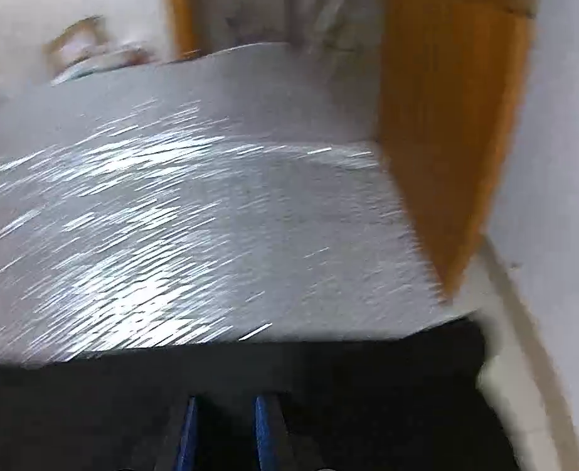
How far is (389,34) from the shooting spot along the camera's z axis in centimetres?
142.5

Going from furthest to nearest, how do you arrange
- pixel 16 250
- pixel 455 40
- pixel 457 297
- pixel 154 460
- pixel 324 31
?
1. pixel 324 31
2. pixel 457 297
3. pixel 455 40
4. pixel 16 250
5. pixel 154 460

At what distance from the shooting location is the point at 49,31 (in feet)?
3.662

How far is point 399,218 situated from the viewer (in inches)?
8.62

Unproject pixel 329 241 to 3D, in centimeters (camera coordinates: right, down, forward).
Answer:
(2.0, 0.3, 20.0)

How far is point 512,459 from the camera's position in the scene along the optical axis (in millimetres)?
100

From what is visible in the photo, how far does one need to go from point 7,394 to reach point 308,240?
0.163 meters

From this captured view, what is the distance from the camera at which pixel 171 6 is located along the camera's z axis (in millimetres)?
1157

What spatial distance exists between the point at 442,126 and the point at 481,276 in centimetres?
48.4

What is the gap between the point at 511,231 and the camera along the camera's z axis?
105.5 centimetres

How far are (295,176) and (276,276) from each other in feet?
0.295

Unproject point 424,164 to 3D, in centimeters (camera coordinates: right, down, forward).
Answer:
(44.6, -24.1, 120.7)

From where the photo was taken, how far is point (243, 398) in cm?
12.5

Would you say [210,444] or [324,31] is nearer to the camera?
[210,444]

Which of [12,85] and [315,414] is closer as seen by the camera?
[315,414]

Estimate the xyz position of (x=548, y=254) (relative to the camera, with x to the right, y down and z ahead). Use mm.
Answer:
(701, 15, 873)

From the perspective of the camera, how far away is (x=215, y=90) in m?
0.394

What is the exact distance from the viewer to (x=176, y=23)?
1.199 meters

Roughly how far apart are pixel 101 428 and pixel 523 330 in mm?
1147

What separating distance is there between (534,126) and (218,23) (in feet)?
4.031

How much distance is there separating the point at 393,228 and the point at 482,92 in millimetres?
754

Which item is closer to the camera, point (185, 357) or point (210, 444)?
point (210, 444)

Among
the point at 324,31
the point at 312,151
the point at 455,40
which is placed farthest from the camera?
the point at 324,31
